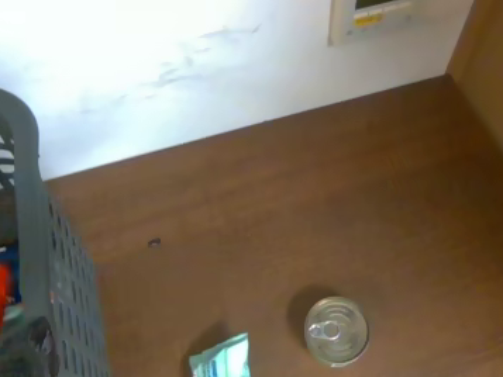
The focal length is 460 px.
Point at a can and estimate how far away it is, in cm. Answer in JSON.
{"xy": [334, 320], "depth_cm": 52.9}
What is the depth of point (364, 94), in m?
0.747
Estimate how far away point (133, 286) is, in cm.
57.8
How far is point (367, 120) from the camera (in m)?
0.722
